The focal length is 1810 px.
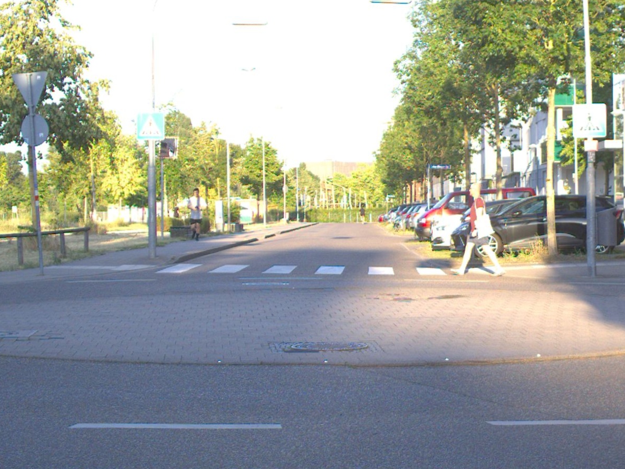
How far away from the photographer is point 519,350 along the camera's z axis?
18.3 meters

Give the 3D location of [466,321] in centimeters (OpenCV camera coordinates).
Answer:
(183, 103, 2142)

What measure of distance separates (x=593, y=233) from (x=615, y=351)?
2546 centimetres

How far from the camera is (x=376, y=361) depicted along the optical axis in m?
17.2

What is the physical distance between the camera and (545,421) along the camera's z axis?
13.3 m

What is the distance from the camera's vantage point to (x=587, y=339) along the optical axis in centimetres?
1942

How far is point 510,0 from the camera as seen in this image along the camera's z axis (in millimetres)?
37460

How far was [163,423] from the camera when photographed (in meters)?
13.1

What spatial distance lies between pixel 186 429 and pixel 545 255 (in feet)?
89.3

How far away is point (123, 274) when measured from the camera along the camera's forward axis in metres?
33.5

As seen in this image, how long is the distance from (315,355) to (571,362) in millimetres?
2494

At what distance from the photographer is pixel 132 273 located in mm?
33619

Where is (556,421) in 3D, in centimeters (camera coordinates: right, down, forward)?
(179, 137, 1322)

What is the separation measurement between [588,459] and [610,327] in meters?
9.43

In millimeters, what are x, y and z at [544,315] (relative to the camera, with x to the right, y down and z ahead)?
(2887, 1008, 22406)

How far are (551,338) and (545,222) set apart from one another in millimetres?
23974

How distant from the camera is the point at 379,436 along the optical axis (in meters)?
12.4
